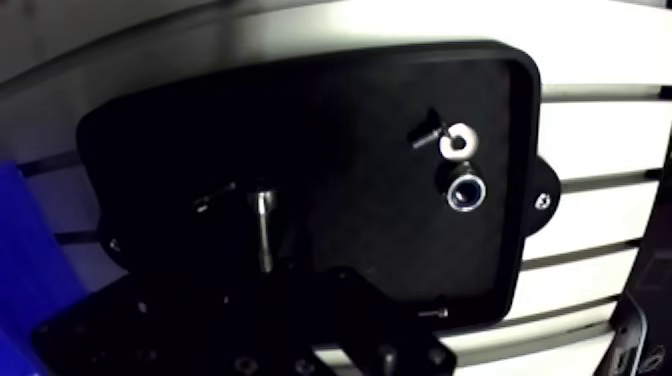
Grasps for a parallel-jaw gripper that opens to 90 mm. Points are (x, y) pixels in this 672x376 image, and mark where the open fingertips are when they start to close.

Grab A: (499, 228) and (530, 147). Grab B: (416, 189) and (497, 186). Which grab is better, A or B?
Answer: B

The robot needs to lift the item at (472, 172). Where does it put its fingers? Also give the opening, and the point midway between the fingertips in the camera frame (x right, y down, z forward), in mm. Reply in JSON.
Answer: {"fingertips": [[453, 233], [472, 121]], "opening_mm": 57, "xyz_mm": [59, -8, 165]}

